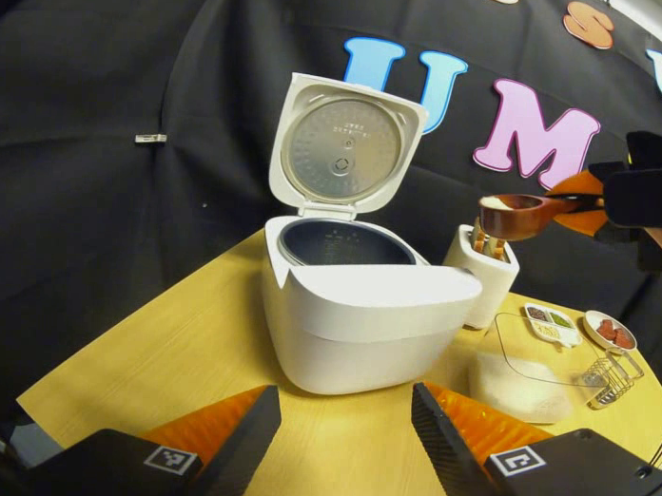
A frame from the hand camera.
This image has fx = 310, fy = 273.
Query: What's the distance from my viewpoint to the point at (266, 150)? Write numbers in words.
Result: Seventy-nine centimetres.
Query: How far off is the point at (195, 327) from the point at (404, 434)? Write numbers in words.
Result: Thirty-four centimetres.
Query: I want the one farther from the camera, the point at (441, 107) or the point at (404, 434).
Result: The point at (441, 107).
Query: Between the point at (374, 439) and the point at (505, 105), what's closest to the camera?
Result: The point at (374, 439).
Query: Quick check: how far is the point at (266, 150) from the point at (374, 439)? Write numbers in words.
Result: Seventy-eight centimetres.
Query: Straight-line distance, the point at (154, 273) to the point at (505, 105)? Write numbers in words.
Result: One hundred twenty-one centimetres.
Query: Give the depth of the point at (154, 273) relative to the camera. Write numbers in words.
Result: Ninety-one centimetres.
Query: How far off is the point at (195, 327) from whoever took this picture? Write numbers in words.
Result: Forty-one centimetres.
